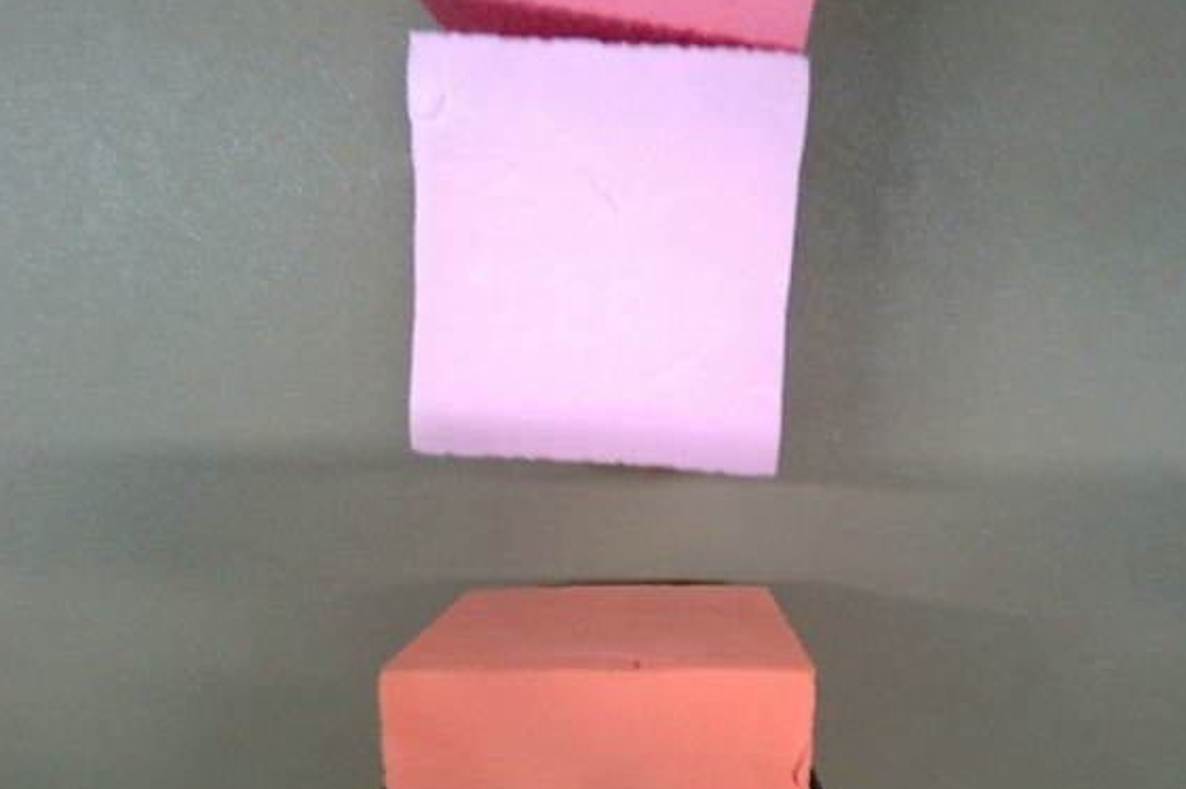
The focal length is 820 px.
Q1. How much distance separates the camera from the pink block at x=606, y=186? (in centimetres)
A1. 13.3 centimetres

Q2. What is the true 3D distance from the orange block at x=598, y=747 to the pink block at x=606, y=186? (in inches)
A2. 3.4 inches

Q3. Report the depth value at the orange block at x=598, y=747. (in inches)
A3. 4.6 inches

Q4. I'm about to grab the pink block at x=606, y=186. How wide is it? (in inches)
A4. 2.4 inches

